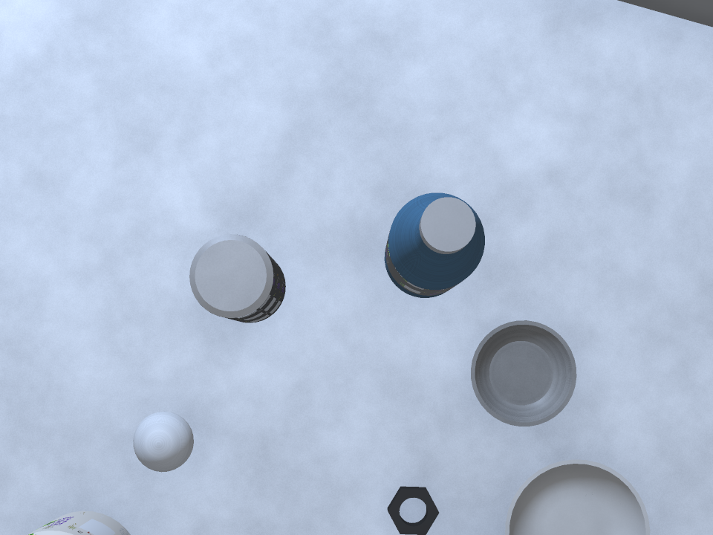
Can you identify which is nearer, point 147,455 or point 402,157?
point 147,455

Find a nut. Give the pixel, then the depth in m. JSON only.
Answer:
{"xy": [420, 524], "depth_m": 0.849}

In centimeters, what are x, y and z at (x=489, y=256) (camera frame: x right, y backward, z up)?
(9.8, -88.0, 0.8)

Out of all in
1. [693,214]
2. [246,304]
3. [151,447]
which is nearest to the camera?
[246,304]

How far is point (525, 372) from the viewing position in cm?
87.0

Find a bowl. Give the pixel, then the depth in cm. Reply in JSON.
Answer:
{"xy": [523, 373], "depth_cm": 87.0}

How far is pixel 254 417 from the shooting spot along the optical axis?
87.2cm

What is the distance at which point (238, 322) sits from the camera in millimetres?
877

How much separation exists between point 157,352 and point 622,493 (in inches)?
13.86

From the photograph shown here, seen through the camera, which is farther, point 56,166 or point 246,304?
point 56,166

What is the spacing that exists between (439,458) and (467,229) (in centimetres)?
27.2

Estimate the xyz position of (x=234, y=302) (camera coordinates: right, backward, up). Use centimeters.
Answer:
(-7.6, -74.4, -2.2)

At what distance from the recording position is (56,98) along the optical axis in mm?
889

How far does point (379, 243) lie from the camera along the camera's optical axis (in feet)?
2.890

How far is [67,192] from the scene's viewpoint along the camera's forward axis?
884 mm

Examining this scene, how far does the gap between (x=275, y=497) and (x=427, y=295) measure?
0.613 ft

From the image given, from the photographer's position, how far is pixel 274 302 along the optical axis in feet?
2.672

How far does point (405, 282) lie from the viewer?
0.787 metres

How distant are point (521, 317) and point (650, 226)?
11.7 centimetres
